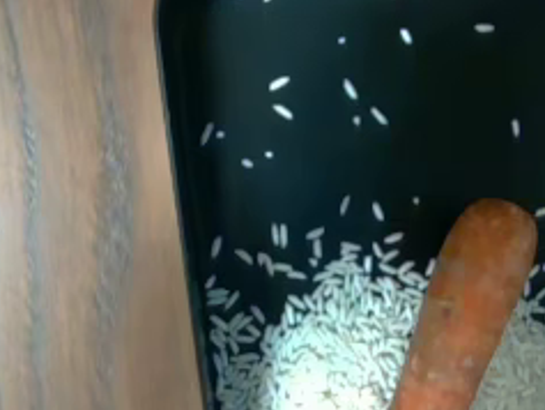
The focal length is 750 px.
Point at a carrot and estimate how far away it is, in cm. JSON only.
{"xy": [488, 254], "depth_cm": 22.3}
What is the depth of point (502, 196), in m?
0.252
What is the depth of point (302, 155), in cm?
23.3
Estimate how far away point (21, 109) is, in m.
0.214
